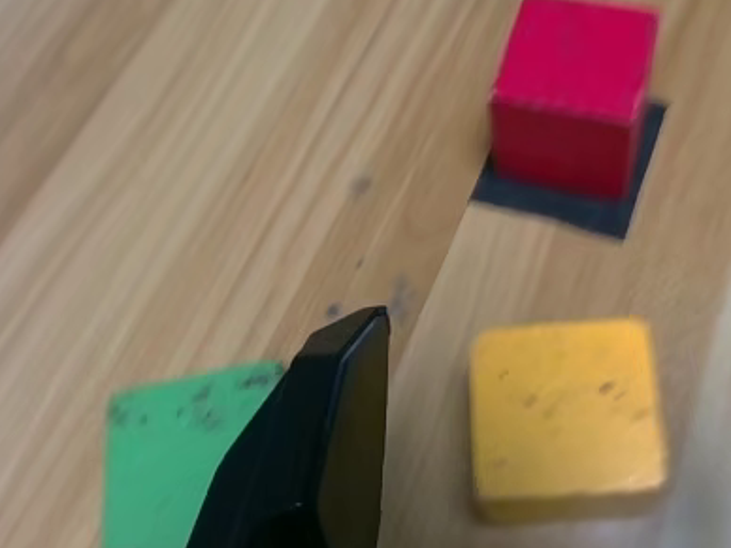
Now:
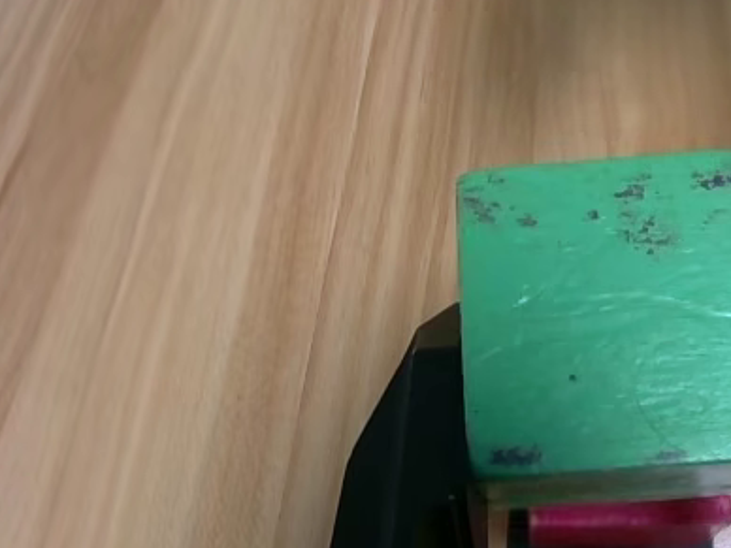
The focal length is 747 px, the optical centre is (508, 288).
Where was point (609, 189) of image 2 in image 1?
moved
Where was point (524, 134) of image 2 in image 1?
out of view
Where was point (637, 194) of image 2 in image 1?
moved
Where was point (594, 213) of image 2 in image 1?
moved
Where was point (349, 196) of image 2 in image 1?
out of view
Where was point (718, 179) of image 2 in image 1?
moved
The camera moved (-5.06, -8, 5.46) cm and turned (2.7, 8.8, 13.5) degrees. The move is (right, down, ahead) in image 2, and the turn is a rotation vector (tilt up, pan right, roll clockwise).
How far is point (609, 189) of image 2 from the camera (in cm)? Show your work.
Match in image 1: it moved, so can't triangulate
Estimated depth ≈ 10.7 cm
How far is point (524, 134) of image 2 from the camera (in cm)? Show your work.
Match in image 1: out of view, so can't triangulate
Estimated depth ≈ 23.0 cm
